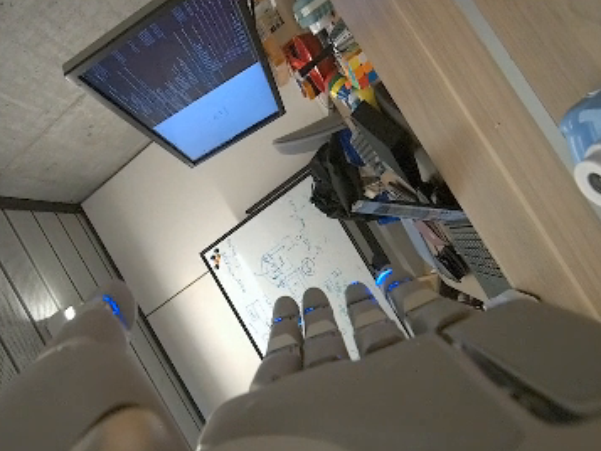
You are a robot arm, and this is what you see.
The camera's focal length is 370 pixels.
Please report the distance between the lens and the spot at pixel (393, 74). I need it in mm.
~542 millimeters
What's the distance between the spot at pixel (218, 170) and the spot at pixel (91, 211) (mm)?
~952 millimeters
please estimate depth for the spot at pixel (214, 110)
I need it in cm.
~108.1 centimeters
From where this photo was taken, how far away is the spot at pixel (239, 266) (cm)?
~210.2 centimeters
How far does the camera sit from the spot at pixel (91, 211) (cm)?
~244.4 centimeters
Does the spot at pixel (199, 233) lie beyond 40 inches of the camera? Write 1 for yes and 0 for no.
1
